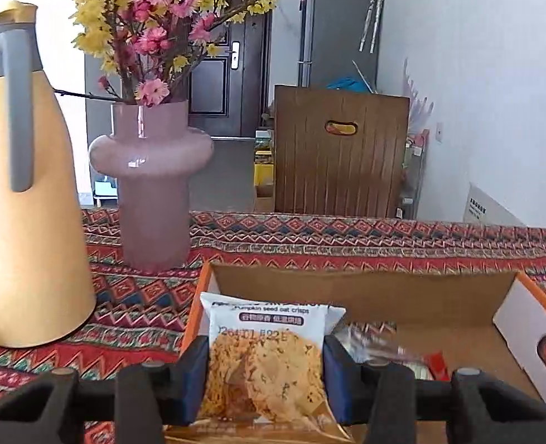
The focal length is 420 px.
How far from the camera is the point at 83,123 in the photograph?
2.52 m

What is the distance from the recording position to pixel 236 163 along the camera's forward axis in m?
3.81

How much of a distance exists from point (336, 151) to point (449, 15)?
3.710 feet

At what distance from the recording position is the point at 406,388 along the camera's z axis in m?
0.09

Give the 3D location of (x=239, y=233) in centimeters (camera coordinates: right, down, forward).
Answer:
(-4.9, 1.7, 60.7)

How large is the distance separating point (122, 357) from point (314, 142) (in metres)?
0.94

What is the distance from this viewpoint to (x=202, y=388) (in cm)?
11.7

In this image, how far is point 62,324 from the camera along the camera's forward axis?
0.35 metres

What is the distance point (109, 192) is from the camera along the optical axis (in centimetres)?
273.4

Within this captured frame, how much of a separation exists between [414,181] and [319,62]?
130.8 cm

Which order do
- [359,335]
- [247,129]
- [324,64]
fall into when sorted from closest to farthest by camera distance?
[359,335] → [324,64] → [247,129]

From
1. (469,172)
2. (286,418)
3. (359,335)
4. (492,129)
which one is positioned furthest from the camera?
(469,172)

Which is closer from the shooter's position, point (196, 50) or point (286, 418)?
point (286, 418)

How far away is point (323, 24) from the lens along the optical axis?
9.134 feet

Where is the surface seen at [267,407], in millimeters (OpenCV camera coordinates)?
(-2, 57, 119)

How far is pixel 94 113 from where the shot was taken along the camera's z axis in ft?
8.68

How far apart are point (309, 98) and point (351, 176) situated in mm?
257

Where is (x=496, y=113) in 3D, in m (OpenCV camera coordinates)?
(0.828, -0.413, 1.356)

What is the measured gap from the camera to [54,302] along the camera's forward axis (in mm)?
340

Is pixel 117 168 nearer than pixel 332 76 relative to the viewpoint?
Yes

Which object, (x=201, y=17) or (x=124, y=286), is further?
(x=124, y=286)

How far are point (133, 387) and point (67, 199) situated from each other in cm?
30.2

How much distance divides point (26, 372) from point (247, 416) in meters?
0.29
